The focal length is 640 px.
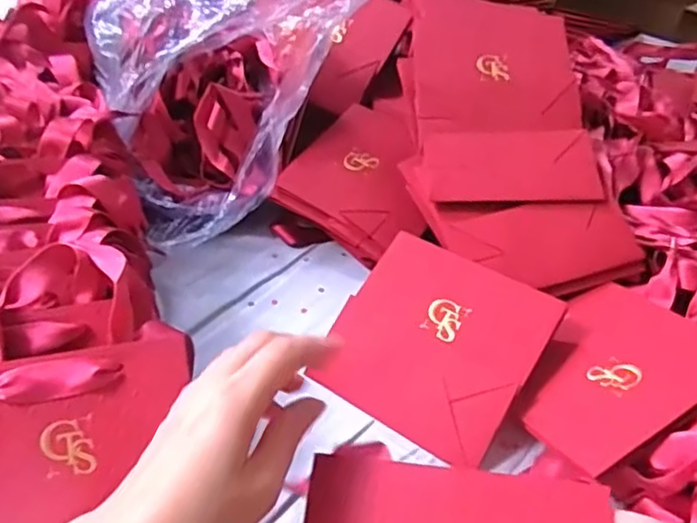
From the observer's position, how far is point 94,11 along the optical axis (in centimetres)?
60.6

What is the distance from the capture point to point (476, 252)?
0.524 meters

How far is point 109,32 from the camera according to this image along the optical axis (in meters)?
0.594

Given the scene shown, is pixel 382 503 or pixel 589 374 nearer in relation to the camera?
pixel 382 503

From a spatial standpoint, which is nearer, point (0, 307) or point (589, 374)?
point (0, 307)

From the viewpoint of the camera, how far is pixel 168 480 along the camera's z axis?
264mm

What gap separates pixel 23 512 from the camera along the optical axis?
34.0 centimetres

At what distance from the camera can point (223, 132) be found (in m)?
0.600

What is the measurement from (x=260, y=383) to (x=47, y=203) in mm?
260

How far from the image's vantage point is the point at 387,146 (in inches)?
24.84

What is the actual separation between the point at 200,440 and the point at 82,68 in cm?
46.6

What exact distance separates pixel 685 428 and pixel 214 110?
44.5cm

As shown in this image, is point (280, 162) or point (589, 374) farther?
point (280, 162)

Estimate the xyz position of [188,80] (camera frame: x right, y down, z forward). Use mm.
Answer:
(-152, -172, 607)

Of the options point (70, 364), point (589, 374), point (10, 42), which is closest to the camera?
point (70, 364)

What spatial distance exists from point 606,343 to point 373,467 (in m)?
0.229

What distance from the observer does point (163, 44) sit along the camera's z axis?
0.550 metres

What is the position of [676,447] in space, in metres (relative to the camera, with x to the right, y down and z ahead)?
(0.195, 0.111, 0.395)

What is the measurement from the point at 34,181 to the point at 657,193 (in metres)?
0.520

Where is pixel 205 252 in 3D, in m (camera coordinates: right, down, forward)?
(-0.133, -0.009, 0.592)

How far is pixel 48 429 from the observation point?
34.6 cm

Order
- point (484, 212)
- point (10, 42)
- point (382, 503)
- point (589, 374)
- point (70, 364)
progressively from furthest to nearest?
point (10, 42), point (484, 212), point (589, 374), point (70, 364), point (382, 503)

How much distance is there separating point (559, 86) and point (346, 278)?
252 mm
